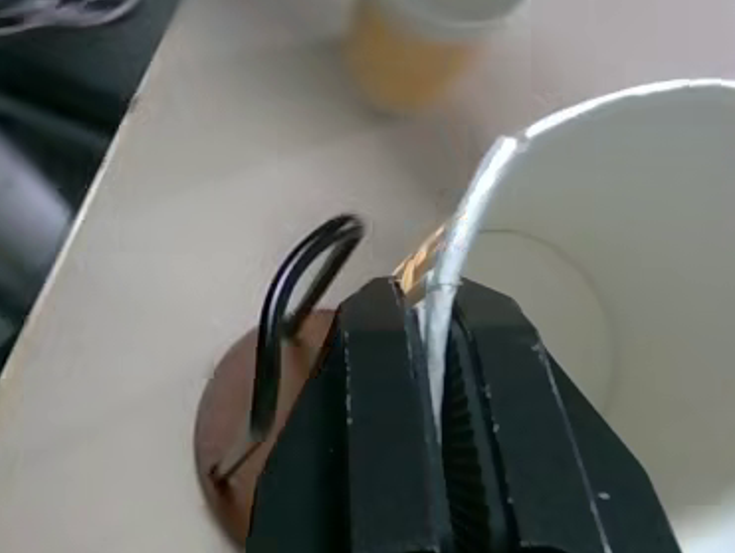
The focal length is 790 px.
Is the surface at 494,409 nearer the camera than the surface at 50,213, or is it the reverse?
=> the surface at 494,409
So which is further, the surface at 34,389 or the surface at 286,468?
=> the surface at 34,389
What's the z-distance of the surface at 86,282 from the camera (cm)? A rough figure will do.
=> 31 cm
Please tell me the depth of the surface at 236,331 as seen from the camera. Report lengths in cm. A rough figure will do.
=> 32 cm
Estimate the camera's range to the surface at 268,478. Report lengths in cm. A rough figure will do.
=> 6 cm
Based on this photo, what's the distance between the surface at 50,213 and the surface at 86,282 (cm)? A rough figure will do.
=> 22 cm
